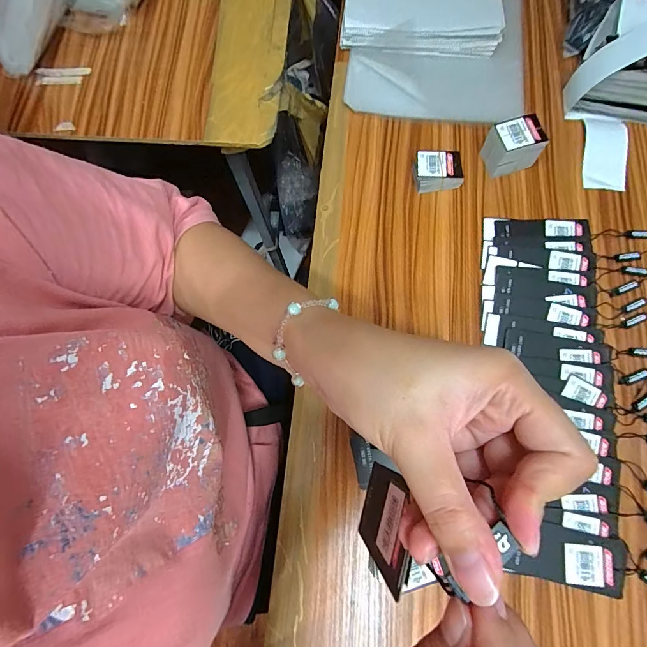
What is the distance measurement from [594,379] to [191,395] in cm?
39.2

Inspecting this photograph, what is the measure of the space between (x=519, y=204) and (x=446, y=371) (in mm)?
382

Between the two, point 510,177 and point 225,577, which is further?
point 510,177

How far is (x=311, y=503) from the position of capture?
0.358 m

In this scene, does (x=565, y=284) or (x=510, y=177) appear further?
(x=510, y=177)

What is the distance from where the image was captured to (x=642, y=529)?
0.337m

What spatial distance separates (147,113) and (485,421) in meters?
0.558

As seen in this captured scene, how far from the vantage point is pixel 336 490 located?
0.360 m

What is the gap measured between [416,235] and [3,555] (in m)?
0.423

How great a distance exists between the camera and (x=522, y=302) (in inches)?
15.51

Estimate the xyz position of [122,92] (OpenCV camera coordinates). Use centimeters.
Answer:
(-27.5, -31.6, 48.9)

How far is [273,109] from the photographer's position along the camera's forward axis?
47.7cm

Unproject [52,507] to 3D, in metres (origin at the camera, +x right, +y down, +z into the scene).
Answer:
(-0.125, 0.085, 0.165)

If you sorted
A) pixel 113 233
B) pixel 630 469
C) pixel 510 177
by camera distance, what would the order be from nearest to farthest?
pixel 113 233 → pixel 630 469 → pixel 510 177

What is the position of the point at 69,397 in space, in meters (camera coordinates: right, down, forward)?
(-0.129, 0.037, 0.181)

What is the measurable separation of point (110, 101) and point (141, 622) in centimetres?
58.0

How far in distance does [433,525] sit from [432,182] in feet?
1.298

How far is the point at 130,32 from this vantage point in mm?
517

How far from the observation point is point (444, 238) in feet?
1.398

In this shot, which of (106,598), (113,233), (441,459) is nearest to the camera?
(441,459)

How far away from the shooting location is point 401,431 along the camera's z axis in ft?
0.438

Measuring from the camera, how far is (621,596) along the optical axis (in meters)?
0.325

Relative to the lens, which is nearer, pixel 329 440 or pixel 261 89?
pixel 329 440
